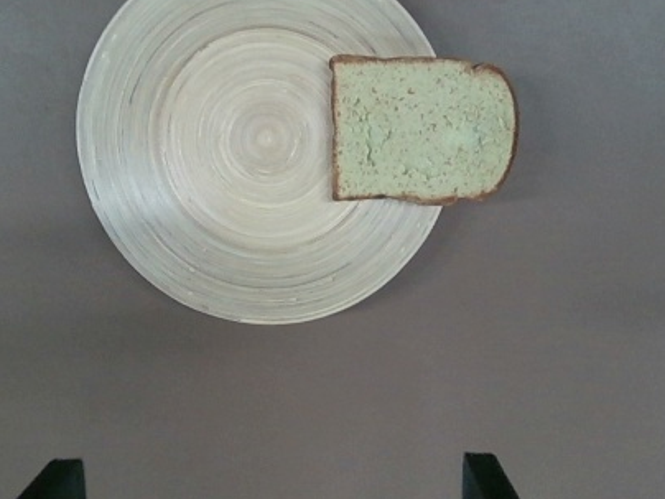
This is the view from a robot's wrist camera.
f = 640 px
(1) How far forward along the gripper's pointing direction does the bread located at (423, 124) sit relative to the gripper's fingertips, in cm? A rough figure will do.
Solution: 33 cm
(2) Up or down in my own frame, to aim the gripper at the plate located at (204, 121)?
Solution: Up
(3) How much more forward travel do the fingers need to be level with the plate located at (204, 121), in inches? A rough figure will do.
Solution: 15 in
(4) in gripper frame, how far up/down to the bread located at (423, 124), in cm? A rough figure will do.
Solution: 11 cm up
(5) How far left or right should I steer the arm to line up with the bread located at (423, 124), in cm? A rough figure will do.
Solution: 9 cm right
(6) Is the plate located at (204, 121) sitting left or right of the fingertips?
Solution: Left
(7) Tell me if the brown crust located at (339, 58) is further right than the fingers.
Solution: Yep
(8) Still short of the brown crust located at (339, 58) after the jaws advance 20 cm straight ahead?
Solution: Yep
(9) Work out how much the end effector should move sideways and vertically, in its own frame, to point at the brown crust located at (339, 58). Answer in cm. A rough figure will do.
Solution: 3 cm right, 16 cm up
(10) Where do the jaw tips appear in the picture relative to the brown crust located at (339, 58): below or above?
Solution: Below
